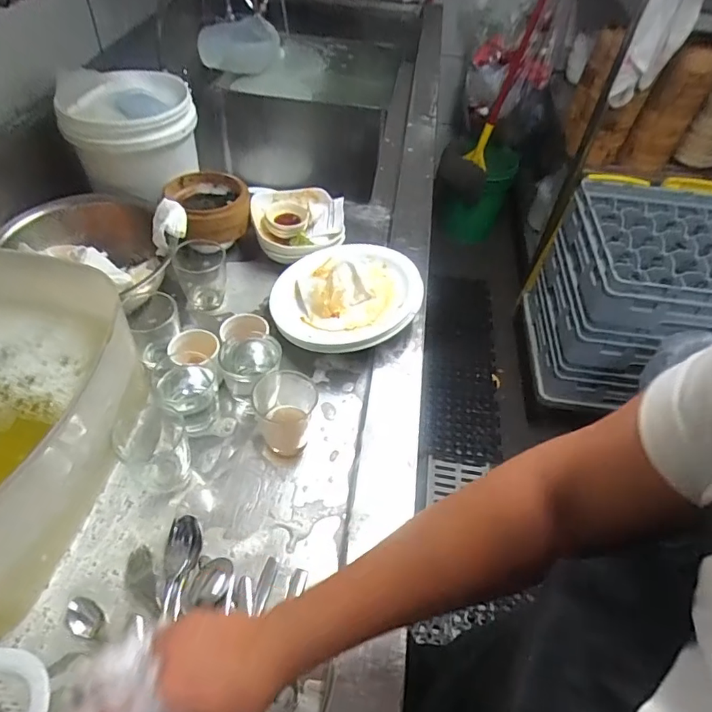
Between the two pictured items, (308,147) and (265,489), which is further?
(308,147)

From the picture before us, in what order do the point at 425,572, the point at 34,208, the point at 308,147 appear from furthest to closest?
the point at 308,147
the point at 34,208
the point at 425,572

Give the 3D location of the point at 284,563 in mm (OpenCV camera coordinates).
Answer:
(-80, 233, 570)

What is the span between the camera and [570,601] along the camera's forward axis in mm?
289

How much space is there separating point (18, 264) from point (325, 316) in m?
0.397

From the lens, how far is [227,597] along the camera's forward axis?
53.3cm

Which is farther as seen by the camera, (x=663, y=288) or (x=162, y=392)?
(x=663, y=288)

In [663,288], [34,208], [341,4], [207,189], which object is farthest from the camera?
[341,4]

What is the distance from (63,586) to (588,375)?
147.4cm

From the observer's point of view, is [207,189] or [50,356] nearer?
[50,356]

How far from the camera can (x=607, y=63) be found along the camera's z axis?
1.734 metres

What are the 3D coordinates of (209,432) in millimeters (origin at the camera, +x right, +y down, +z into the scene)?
(-193, 101, 671)

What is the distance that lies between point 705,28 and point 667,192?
1.604ft

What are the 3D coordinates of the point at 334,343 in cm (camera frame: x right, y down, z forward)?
(-3.1, -1.8, 71.7)

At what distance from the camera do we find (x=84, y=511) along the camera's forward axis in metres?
0.582

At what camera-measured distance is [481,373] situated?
191.0 centimetres

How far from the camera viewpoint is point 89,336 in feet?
2.101

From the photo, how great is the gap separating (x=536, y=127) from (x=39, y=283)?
2.295 metres

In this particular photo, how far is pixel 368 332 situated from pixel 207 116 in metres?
1.165

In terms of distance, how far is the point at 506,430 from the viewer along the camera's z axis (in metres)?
1.762

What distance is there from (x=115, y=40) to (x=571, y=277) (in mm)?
1348

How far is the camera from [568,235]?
162.8cm

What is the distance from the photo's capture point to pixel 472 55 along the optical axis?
7.557ft
